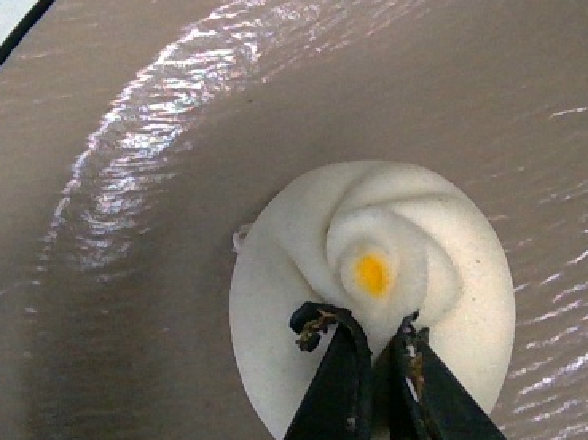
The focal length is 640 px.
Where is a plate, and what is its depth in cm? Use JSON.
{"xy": [123, 300], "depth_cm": 14.9}
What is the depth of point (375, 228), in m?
0.098
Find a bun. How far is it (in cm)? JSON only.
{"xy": [440, 252], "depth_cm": 10.5}
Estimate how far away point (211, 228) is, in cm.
15.4
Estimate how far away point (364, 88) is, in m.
0.154
